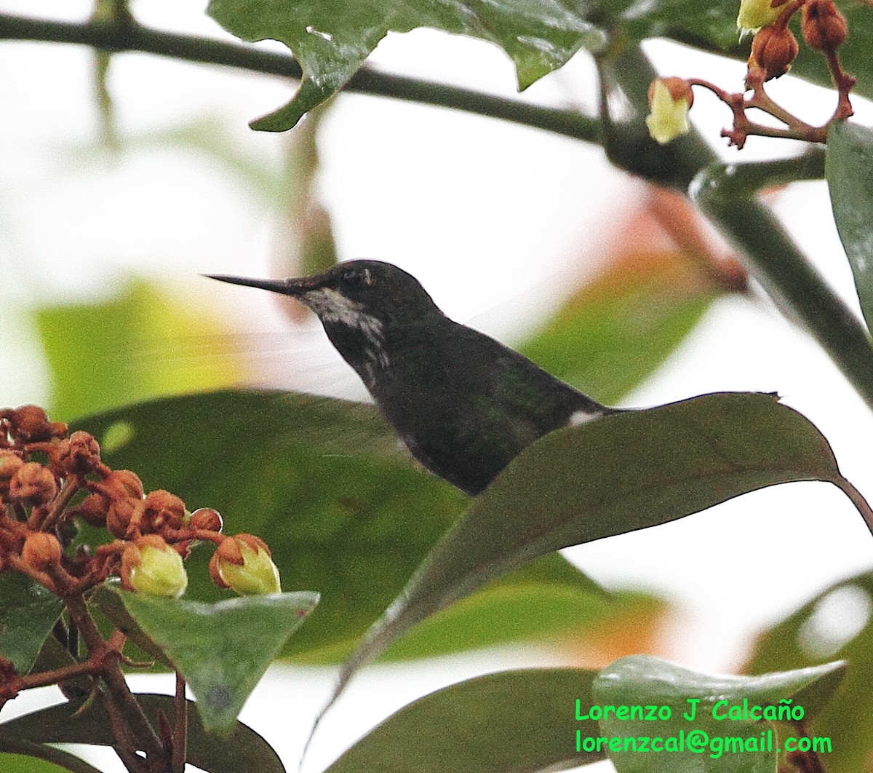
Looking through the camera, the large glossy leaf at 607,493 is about 10.7 in away.
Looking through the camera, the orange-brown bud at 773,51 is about 10.6 in away.
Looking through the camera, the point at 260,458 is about 14.1 in away.
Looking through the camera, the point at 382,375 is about 14.1 in away.
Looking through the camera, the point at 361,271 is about 14.2 in away.
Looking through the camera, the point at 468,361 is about 14.2 in away.
